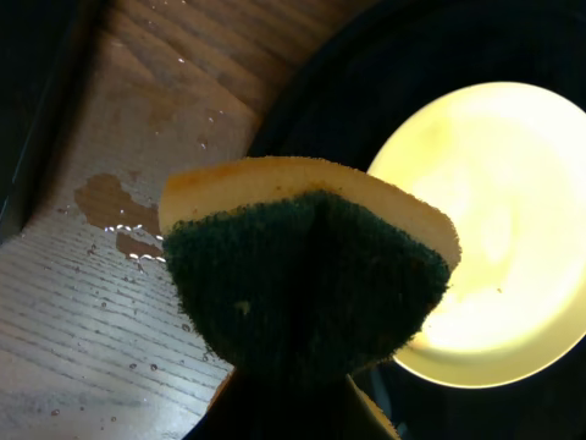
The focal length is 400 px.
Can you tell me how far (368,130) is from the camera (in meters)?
0.24

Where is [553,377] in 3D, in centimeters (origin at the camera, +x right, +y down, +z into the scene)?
(18.8, 11.3, 28.5)

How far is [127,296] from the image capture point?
23.0 centimetres

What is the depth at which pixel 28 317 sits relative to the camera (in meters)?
0.22

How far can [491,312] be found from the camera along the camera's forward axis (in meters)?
0.27

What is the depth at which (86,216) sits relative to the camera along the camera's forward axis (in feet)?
0.72

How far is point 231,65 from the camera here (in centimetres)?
22.2

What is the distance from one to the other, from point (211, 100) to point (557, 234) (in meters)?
0.24

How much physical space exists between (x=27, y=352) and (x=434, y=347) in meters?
0.25

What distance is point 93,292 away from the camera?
0.23m

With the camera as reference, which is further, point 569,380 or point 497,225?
point 569,380

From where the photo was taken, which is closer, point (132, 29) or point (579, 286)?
point (132, 29)

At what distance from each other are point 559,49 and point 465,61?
0.215 ft

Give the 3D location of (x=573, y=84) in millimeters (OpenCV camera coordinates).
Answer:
(181, -87, 256)

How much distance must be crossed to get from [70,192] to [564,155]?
0.988 ft

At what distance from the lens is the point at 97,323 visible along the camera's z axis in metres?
0.23

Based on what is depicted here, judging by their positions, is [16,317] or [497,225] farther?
[497,225]

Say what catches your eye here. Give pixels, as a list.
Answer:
- yellow-and-green sponge (304,257)
